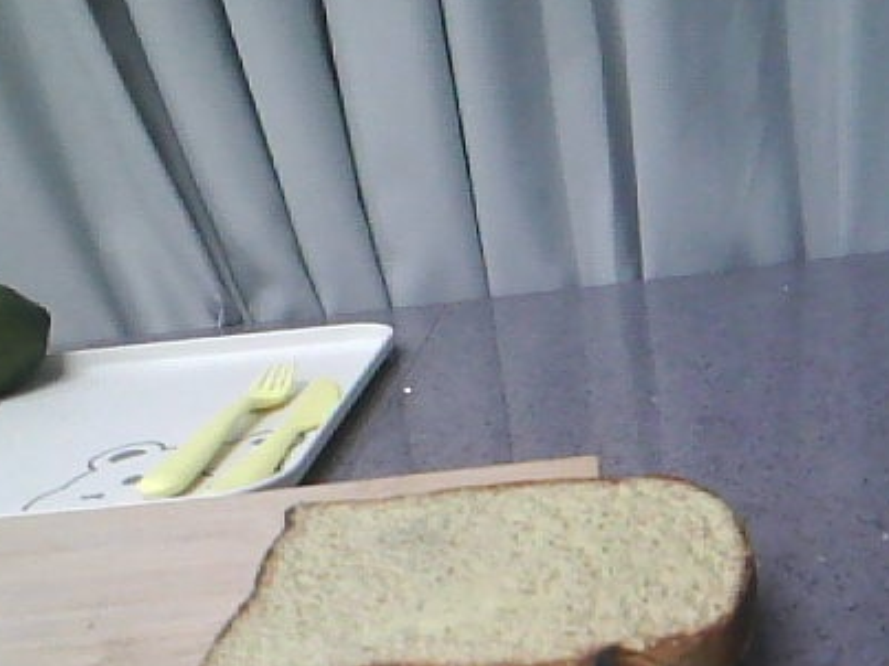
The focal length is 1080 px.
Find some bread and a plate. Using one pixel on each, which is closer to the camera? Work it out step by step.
Bread: pixel (406, 618), depth ≈ 27.9 cm
Plate: pixel (69, 442), depth ≈ 56.2 cm
Compare the depths: 27.9 < 56.2
Closer: bread
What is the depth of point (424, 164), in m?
0.732
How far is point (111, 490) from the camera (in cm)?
48.4
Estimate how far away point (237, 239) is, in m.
0.753
